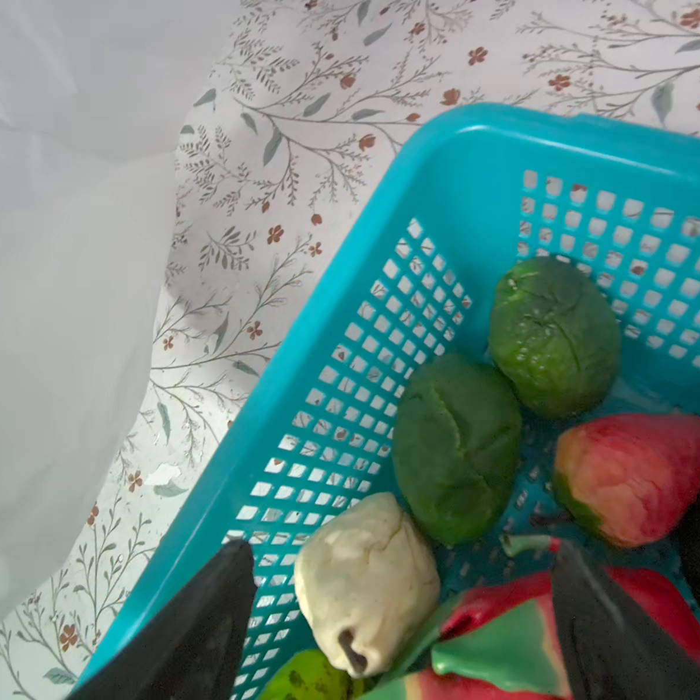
Considering the pale fruit at 368,582 and the green avocado, the object farther from the gripper's fingertips is the green avocado.
Best lateral move for the gripper to line up with the red-orange fruit at 636,479: right.
Sliding the green avocado over to the red-orange fruit at 636,479 would move it in the image in this vertical direction: down.
